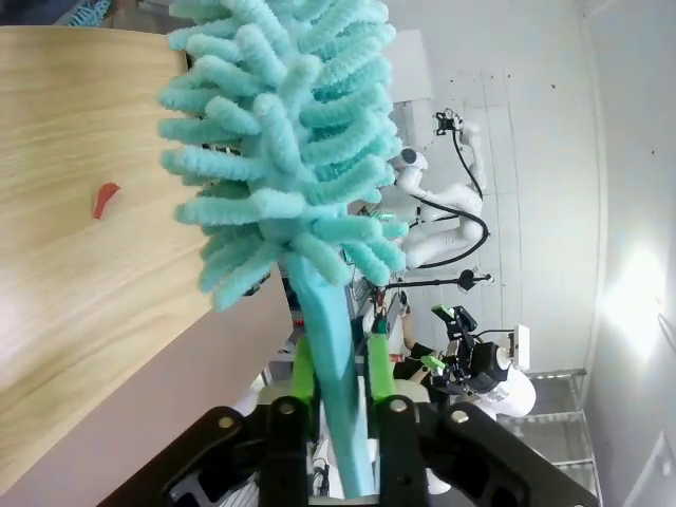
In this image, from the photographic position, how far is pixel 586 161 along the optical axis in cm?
281.3

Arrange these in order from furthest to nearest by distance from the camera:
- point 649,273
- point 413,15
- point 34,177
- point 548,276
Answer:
point 548,276 → point 413,15 → point 649,273 → point 34,177

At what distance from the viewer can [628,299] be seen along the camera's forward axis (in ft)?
8.062

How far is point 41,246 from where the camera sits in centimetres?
14.1

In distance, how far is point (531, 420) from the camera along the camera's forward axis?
3.200 metres

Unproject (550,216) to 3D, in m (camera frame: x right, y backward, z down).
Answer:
(1.945, -3.135, -0.399)

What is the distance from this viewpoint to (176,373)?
0.643 metres

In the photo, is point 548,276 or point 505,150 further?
point 548,276

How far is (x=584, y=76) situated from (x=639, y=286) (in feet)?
5.847

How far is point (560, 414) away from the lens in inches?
125.68

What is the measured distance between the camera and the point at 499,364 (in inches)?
23.66

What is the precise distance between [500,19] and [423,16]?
2.190 ft

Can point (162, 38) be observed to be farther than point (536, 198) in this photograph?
No

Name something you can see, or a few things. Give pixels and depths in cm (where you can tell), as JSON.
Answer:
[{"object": "red scrap", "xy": [107, 196], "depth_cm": 17.8}, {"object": "duster", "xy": [286, 148]}]

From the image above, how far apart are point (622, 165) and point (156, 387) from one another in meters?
3.240

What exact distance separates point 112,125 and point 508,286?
12.563ft

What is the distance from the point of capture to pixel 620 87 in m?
2.066

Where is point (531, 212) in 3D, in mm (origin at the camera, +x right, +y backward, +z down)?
(1763, -3183, -426)
